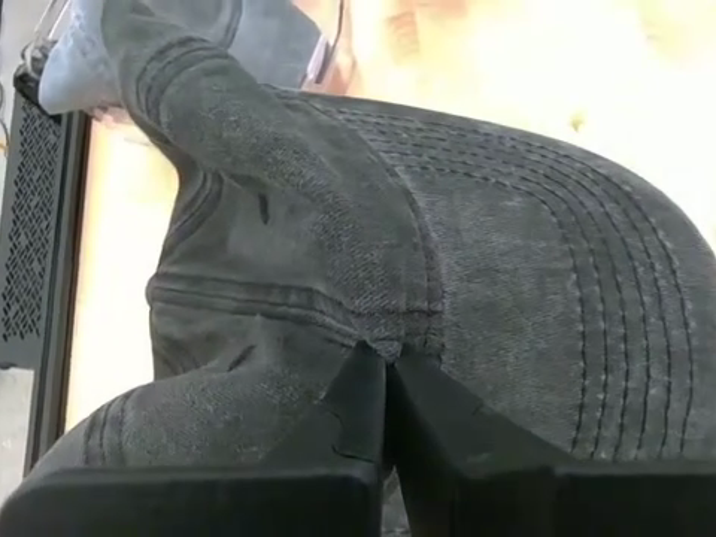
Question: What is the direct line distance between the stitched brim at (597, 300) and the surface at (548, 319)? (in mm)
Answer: 15 mm

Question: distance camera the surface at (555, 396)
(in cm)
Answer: 13.1 cm

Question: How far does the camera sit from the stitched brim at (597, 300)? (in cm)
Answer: 13.7 cm

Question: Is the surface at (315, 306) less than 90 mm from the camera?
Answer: No

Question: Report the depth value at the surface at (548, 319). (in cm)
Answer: 13.5 cm

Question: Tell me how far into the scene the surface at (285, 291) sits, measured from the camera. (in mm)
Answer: 127 mm

